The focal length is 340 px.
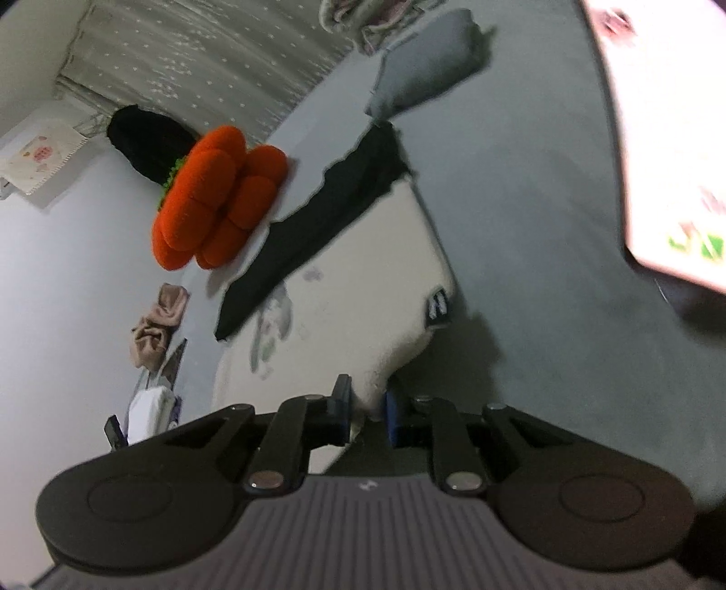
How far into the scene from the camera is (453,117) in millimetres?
326

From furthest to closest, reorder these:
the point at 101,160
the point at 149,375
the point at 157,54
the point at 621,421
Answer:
the point at 101,160 → the point at 157,54 → the point at 149,375 → the point at 621,421

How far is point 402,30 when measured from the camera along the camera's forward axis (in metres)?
0.750

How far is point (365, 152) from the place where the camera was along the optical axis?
14.97 inches

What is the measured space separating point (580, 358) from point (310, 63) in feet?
8.452

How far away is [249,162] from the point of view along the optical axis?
715 mm

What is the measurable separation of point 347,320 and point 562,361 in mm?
178

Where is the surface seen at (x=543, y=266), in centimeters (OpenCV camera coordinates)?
(10.1, -2.0, 17.4)

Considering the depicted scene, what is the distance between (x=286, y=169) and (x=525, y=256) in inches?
27.69

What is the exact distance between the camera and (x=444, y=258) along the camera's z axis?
24.0 centimetres

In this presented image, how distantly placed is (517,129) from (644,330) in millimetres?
201

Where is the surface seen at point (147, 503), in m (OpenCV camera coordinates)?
(-0.038, 0.036, 0.042)

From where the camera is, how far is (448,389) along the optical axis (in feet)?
0.609

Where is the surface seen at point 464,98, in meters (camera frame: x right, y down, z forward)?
(0.114, -0.234, 0.327)

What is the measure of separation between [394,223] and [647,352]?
23.2 centimetres

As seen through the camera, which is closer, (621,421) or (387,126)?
(621,421)

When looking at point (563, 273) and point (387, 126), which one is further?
point (387, 126)

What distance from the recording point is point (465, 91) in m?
0.332

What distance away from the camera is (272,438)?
0.073 metres

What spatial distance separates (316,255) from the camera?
15.11 inches

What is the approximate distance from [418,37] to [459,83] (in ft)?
0.469

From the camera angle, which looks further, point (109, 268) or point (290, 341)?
point (109, 268)

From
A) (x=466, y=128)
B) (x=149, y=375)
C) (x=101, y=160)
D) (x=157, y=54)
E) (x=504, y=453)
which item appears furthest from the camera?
(x=101, y=160)
